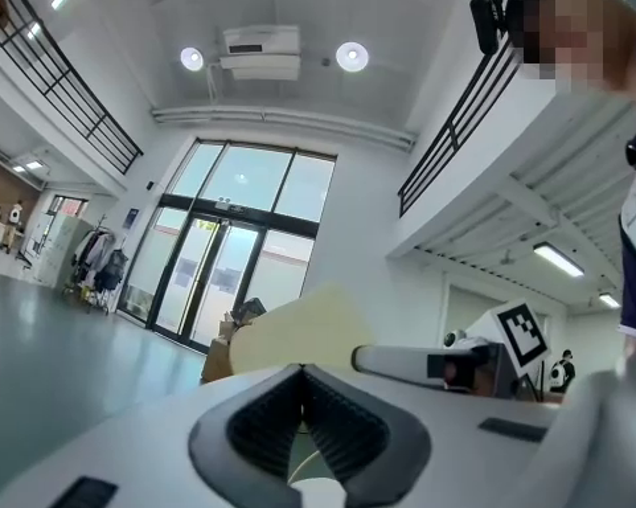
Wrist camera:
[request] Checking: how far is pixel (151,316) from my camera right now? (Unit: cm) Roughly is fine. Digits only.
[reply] 277
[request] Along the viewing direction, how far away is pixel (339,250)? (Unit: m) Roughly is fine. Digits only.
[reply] 3.25
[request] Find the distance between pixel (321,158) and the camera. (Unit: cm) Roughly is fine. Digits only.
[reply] 415
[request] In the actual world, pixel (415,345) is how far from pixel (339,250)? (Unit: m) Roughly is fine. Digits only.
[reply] 1.95
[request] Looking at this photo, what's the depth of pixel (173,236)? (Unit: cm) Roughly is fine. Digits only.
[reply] 339
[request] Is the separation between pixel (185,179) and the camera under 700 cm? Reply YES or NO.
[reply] YES
